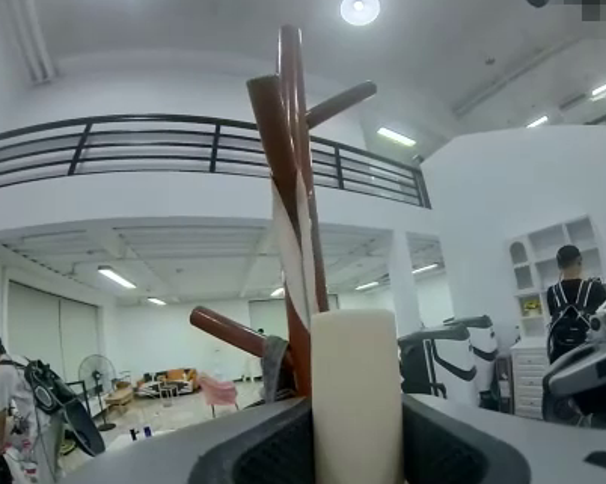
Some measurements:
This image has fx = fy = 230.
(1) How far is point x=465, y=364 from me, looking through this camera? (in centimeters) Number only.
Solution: 143.3
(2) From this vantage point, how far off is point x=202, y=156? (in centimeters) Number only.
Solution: 242.7
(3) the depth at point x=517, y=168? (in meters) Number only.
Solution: 1.914
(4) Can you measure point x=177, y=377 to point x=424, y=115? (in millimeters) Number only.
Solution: 9225
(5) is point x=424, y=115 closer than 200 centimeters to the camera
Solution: No
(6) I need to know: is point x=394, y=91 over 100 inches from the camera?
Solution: Yes
